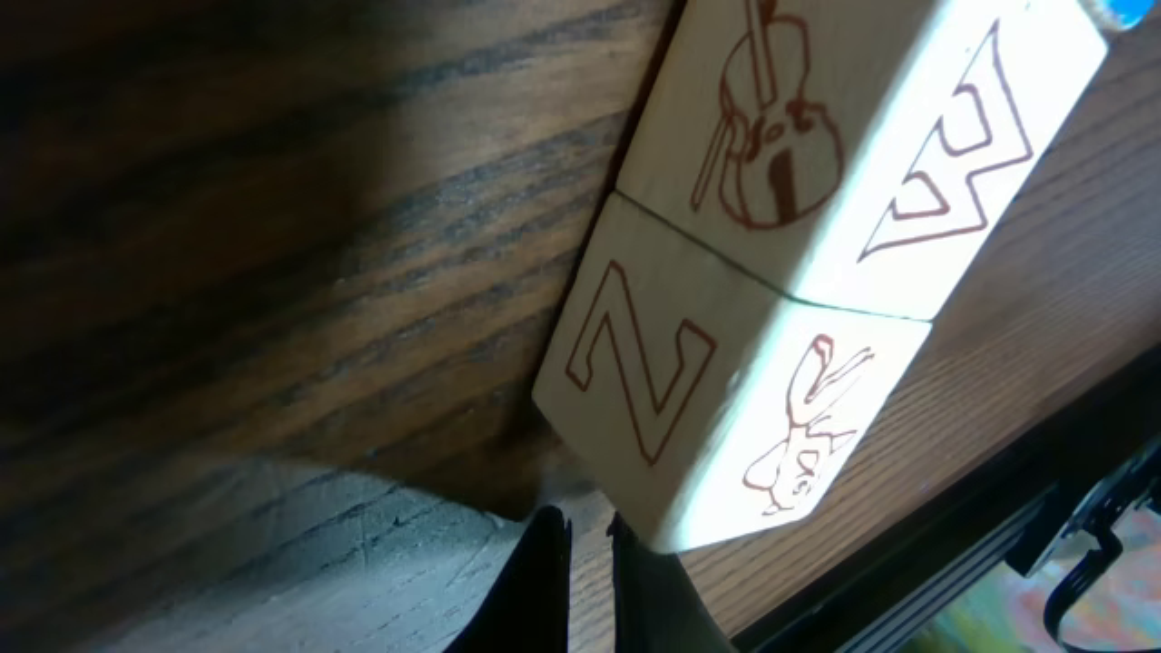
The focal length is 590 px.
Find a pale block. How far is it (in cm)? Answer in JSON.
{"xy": [715, 383], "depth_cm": 5.5}
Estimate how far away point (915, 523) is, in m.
0.214
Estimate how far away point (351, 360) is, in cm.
6.5
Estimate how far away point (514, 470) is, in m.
0.088
